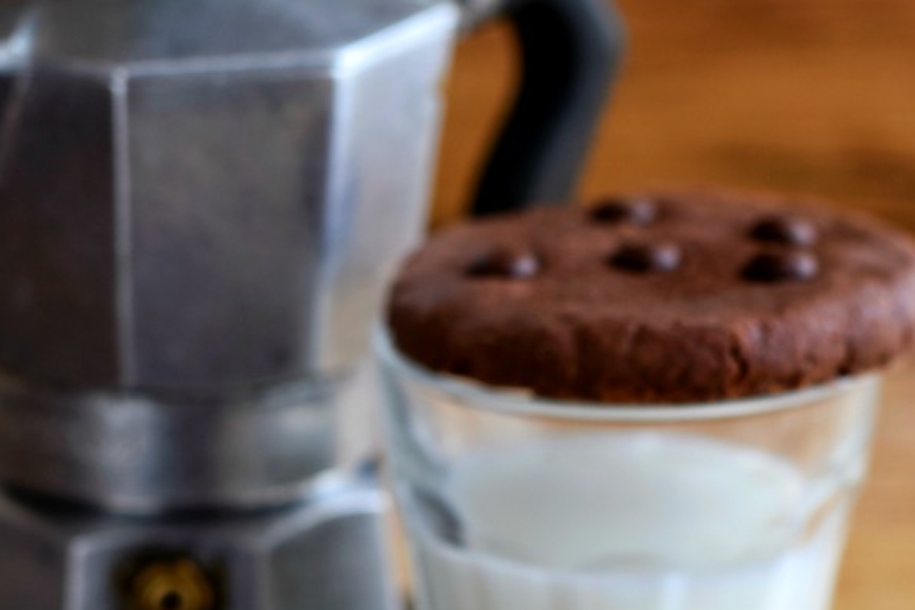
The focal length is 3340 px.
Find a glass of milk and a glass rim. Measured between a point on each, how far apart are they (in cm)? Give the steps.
Glass of milk: pixel (625, 601), depth ≈ 50.9 cm
Glass rim: pixel (605, 410), depth ≈ 48.0 cm
Difference across the image ≈ 2.8 cm
Depth difference = 50.9 - 48.0 = 2.9 cm
Distance = √(difference across the image² + depth difference²) = √(2.8² + 2.9²) = 4.0 cm
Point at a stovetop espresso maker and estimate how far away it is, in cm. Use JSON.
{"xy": [196, 287], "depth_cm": 51.9}
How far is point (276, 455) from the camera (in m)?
0.539
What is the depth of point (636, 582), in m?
0.507
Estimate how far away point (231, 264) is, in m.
0.519
